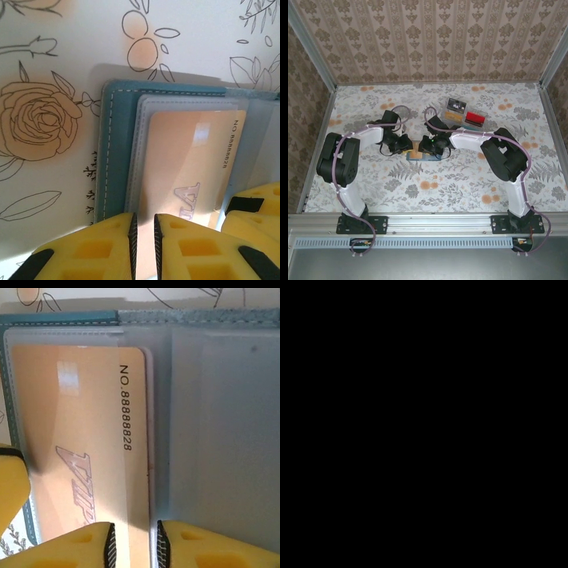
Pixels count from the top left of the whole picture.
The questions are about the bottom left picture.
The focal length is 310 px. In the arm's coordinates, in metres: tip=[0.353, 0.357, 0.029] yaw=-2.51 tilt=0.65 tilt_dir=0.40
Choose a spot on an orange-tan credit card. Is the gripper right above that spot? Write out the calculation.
Orange-tan credit card: pixel (83, 465)
Spot straight below the gripper: (141, 530)
Offset right in the picture ≈ -0.023 m
Offset up in the picture ≈ 0.017 m
Picture right, in the arm's axes = (cos(yaw), sin(yaw)) = (cos(-2.51), sin(-2.51)) = (-0.807, -0.590)
Picture up, in the arm's axes = (-sin(yaw), cos(yaw)) = (0.590, -0.807)
Move = offset right · picture right + offset up · picture up = -0.023 · (-0.807, -0.590) + 0.017 · (0.590, -0.807) = (0.029, 0.000) m
Goal = tip + move = (0.353, 0.357) + (0.029, 0.000) = (0.382, 0.357) m
Distance to move = √(0.029² + 0.000²) = 0.029 m
Lined up (within 0.02 m)? 0.029 ≥ 0.02, so no
